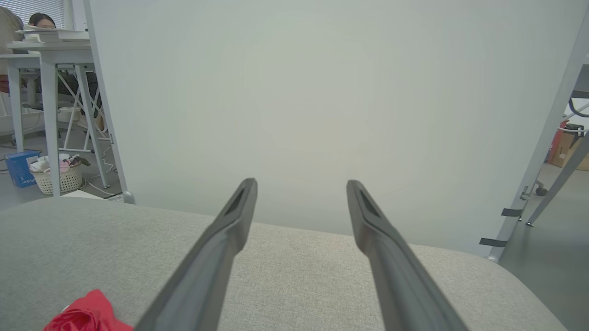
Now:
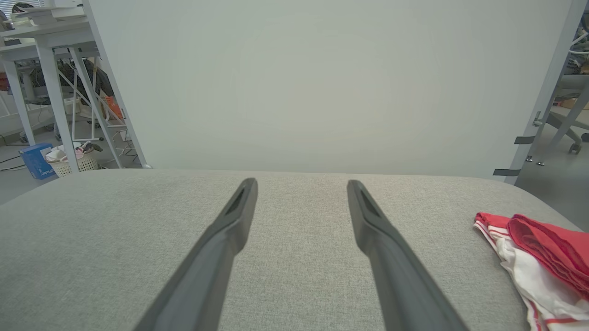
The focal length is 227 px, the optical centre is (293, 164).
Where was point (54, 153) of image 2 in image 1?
[40, 164]
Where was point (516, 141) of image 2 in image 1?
[503, 213]
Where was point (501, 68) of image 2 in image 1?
[489, 141]
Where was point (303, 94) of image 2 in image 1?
[292, 143]
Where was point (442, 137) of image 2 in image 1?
[429, 201]
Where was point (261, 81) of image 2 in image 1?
[252, 126]
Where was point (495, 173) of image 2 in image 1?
[481, 242]
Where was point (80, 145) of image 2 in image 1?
[68, 157]
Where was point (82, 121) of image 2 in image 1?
[78, 130]
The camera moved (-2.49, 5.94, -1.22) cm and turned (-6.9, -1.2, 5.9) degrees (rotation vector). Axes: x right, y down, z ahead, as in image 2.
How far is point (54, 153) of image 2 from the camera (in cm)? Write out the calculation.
In image 1: (40, 164)
Lens distortion: too large to triangulate
Estimated depth: about 131.2 cm
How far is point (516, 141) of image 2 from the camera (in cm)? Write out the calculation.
In image 1: (503, 213)
Lens distortion: too large to triangulate
Estimated depth: about 55.4 cm
